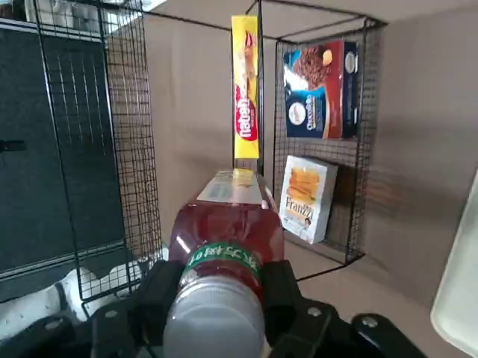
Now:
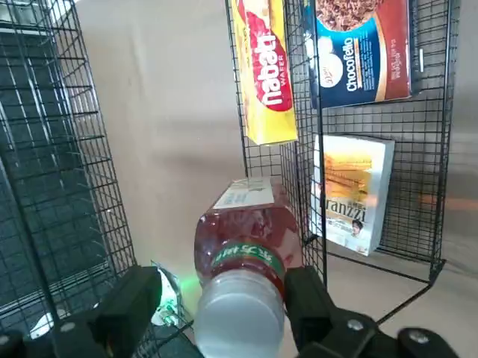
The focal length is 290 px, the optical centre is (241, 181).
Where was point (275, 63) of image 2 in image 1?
[248, 114]
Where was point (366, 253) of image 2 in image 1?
[311, 242]
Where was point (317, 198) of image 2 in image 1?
[285, 200]
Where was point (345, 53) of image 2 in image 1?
[307, 104]
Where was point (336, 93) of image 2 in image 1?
[300, 129]
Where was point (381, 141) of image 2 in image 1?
[324, 164]
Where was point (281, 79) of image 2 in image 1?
[251, 123]
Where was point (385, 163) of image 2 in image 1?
[327, 181]
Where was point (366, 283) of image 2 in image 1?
[315, 268]
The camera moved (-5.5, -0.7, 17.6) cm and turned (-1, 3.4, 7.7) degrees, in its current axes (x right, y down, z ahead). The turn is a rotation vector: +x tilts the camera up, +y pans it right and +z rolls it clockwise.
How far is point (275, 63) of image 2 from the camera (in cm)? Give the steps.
Match in image 1: (248, 114)
Lens distortion: small
Corrected for the turn = (248, 114) rotated by (1, -3.4, -7.7) degrees = (221, 109)
Disparity in x = 221 - 275 = -54 px
Pixels from centre = 221 - 241 = -20 px
Depth = (focal length · move right - pixels from centre · move ahead) / disparity = (290 · (-5.5) - (-20) · 17.6) / (-54) = (-1595 - (-352)) / (-54) = -1243 / (-54) = 23.0 cm
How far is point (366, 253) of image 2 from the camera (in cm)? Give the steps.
Match in image 1: (311, 242)
Lens distortion: small
Corrected for the turn = (311, 242) rotated by (1, -3.4, -7.7) degrees = (300, 227)
Disparity in x = 300 - 366 = -66 px
Pixels from centre = 300 - 241 = 59 px
Depth = (focal length · move right - pixels from centre · move ahead) / disparity = (290 · (-5.5) - 59 · 17.6) / (-66) = (-1595 - 1038.4) / (-66) = -2633.4 / (-66) = 39.9 cm
